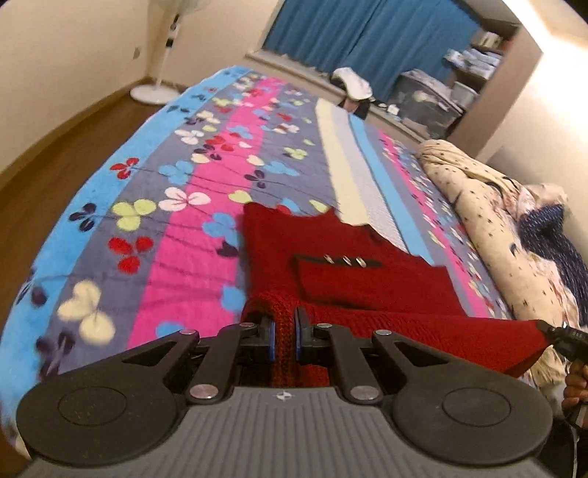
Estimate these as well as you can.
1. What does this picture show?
It shows a black gripper over a bed with a red piece of clothing laid out on a bright floral sheet.
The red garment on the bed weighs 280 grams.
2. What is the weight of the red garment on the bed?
The red garment weighs 280 grams.
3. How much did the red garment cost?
The photo doesn't show a price, so I can't tell what it cost.
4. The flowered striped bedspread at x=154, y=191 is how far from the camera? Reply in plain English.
Looks like 0.391 m.
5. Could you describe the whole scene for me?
A red garment is spread out on a bed covered with a colourful striped, flowered sheet, and a black gripper is in the foreground. At the right edge, a hand and part of another black device are near the end of a red sleeve. Behind the bed are blue curtains, a clear plastic bin and shelves, with bunched patterned fabric along the right side.
